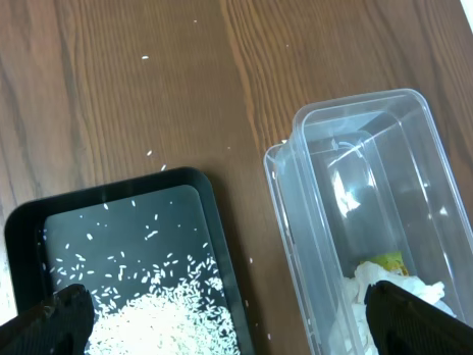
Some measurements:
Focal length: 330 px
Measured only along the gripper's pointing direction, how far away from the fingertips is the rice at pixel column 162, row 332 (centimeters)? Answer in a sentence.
The axial distance from the jaws to the rice at pixel column 162, row 332 is 15.5 cm.

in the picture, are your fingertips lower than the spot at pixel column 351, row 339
No.

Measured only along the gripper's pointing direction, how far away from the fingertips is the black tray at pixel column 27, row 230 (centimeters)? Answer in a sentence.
The axial distance from the jaws to the black tray at pixel column 27, row 230 is 18.6 cm.

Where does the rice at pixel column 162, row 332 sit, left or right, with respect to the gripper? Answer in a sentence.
In this image, the rice at pixel column 162, row 332 sits on the gripper's left.

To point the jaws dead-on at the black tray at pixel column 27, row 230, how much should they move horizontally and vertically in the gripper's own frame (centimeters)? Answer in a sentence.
The sideways and vertical offset from the gripper's axis to the black tray at pixel column 27, row 230 is 18.7 cm left and 10.2 cm down.

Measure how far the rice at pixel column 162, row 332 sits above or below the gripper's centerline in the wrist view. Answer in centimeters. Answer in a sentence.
The TCP, moving up or down in the tool frame to center on the rice at pixel column 162, row 332, needs to go 20.0 cm down.

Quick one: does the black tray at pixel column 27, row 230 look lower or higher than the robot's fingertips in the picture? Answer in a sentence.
The black tray at pixel column 27, row 230 is higher in the picture.

